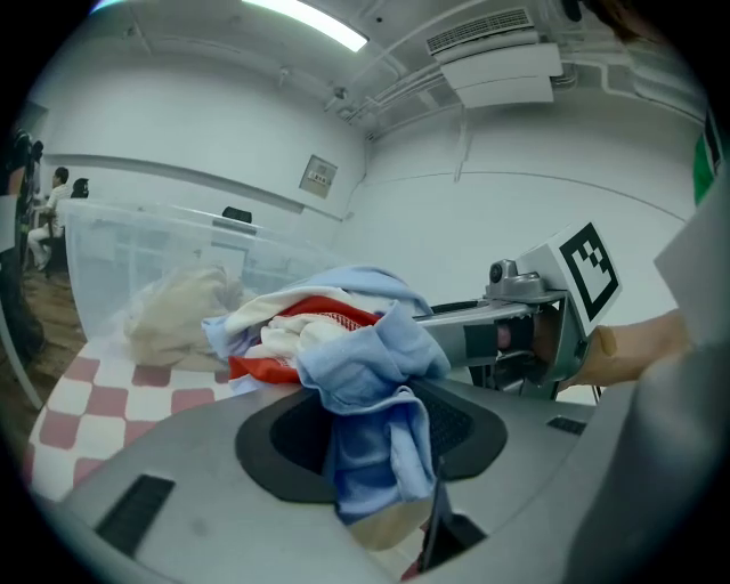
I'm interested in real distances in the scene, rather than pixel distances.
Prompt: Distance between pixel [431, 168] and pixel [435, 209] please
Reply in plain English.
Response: In the real scene, pixel [431, 168] and pixel [435, 209] are separated by 0.55 metres, point to point.

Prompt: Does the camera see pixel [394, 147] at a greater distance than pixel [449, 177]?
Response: Yes.

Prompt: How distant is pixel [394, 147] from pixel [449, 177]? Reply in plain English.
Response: The vector from pixel [449, 177] to pixel [394, 147] has a length of 1.27 metres.

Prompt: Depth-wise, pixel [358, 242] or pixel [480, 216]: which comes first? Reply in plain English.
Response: In the depth comparison of pixel [358, 242] and pixel [480, 216], the closer one is pixel [480, 216].

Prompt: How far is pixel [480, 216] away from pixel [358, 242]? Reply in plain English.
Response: Going straight from pixel [480, 216] to pixel [358, 242] covers 1.63 metres.

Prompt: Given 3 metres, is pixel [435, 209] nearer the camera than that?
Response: Yes.

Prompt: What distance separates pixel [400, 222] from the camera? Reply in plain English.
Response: The scene depth at pixel [400, 222] is 1.89 metres.

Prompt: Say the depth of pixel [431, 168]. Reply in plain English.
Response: The camera is separated from pixel [431, 168] by 1.62 metres.

